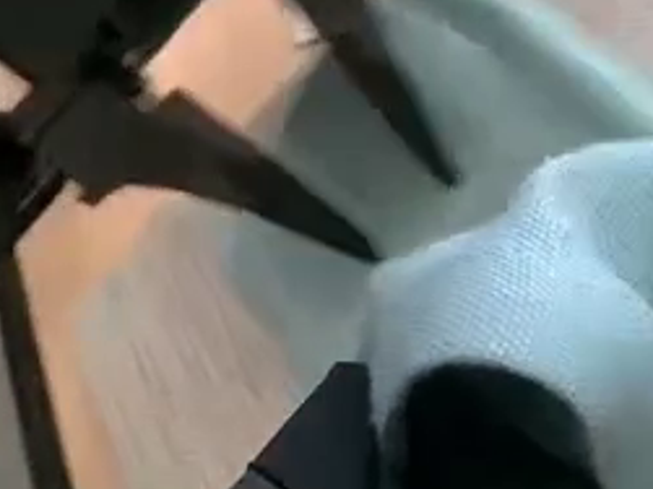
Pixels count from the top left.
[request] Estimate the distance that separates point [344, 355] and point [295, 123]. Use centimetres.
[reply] Close to 8.2cm.
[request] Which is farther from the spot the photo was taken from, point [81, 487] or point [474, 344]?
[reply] Point [81, 487] sits farther back.
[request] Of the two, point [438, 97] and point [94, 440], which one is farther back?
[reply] Point [94, 440] is farther.
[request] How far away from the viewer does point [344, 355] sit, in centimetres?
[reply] Depth: 24.0cm.
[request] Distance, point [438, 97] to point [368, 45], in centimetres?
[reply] That's roughly 4.6cm.
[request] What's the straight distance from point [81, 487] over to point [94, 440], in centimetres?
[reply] About 1.6cm.
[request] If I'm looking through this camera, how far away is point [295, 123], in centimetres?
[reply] About 27.8cm.
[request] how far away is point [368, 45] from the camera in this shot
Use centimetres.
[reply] It's about 20.5cm away.
